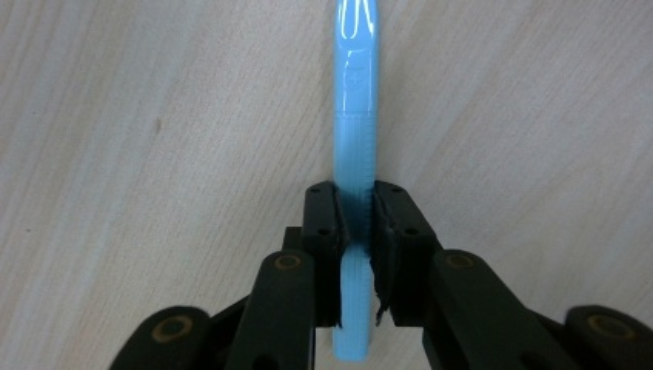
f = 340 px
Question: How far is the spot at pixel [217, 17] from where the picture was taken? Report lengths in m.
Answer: 0.096m

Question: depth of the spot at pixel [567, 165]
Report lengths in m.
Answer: 0.106m

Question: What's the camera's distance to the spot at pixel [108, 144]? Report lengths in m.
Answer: 0.106m

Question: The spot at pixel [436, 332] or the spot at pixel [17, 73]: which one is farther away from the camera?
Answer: the spot at pixel [17, 73]

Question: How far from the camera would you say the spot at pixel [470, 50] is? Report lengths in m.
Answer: 0.098m

